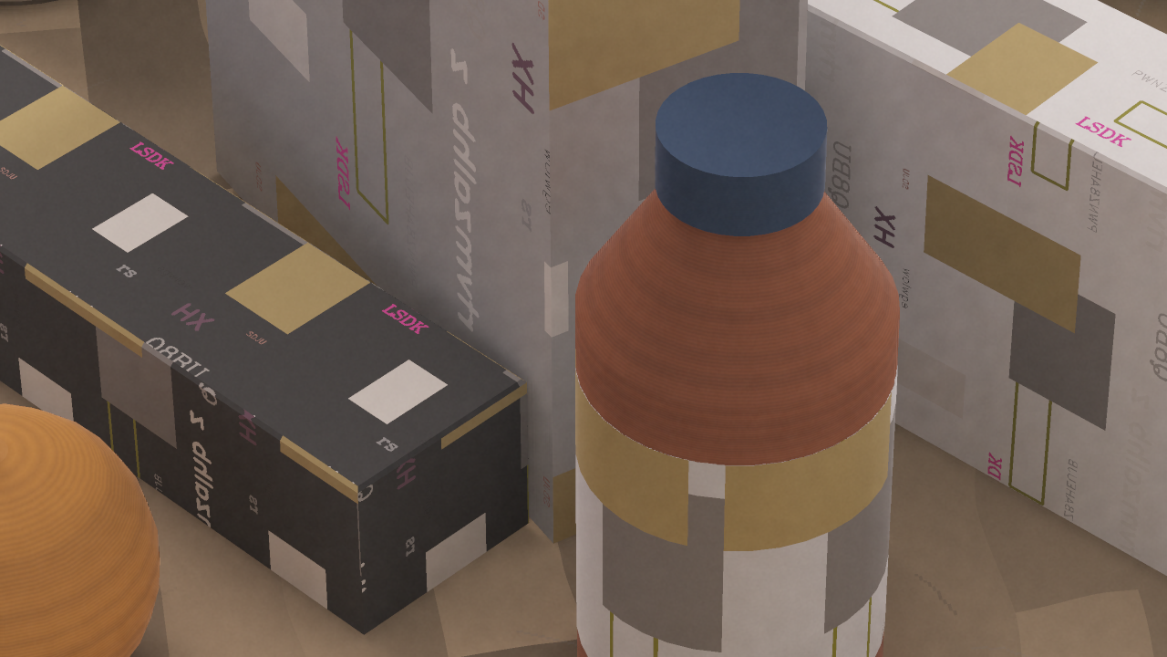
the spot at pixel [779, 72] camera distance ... 91.2 cm
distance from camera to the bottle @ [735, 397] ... 84.4 cm
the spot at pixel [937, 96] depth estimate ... 92.2 cm
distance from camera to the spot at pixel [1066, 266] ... 92.1 cm
